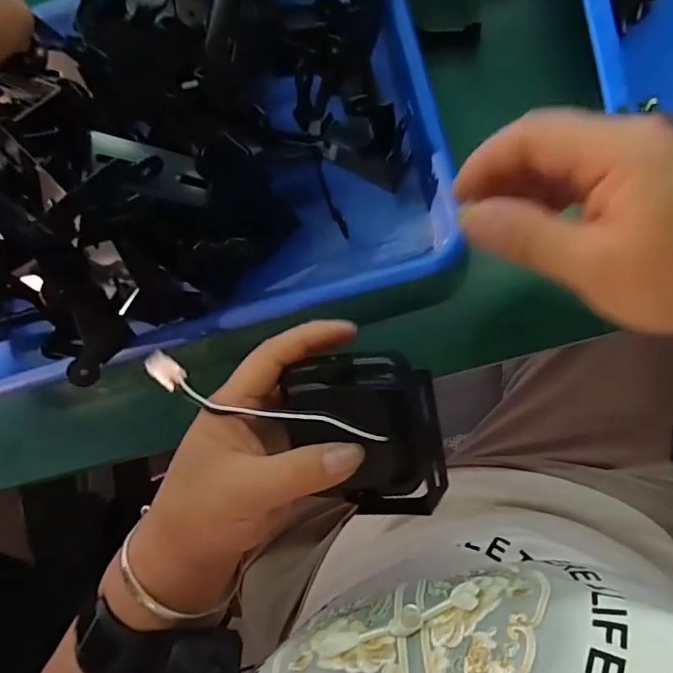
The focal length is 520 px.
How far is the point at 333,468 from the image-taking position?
0.234 metres

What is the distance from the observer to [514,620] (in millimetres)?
199

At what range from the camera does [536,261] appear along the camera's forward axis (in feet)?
0.623

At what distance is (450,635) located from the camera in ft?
0.698

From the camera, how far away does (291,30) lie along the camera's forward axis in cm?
32.1

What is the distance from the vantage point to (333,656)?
22.7 centimetres

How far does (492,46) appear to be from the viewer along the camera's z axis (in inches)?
14.08

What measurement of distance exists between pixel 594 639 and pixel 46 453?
0.342 m

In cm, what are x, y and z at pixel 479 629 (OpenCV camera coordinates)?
(6.2, 12.6, 20.5)

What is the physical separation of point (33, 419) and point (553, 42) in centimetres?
41.9

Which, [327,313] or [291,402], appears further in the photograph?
[327,313]

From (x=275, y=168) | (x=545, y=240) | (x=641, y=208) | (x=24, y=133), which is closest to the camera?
(x=641, y=208)

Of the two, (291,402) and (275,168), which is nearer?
(291,402)

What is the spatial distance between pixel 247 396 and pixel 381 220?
0.470 feet

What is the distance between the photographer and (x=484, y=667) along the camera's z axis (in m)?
0.191

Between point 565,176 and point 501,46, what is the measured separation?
22.2 centimetres

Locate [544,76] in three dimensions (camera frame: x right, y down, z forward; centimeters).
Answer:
(14.4, -17.4, 35.5)

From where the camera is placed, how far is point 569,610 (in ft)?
0.635

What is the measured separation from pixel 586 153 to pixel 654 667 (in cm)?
18.6

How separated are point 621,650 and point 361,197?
0.271 metres

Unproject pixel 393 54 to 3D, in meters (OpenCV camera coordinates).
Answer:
(0.039, -0.172, 0.338)

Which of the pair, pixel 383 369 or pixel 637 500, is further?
pixel 637 500

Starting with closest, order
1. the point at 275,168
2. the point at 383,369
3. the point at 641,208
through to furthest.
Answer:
the point at 641,208
the point at 383,369
the point at 275,168
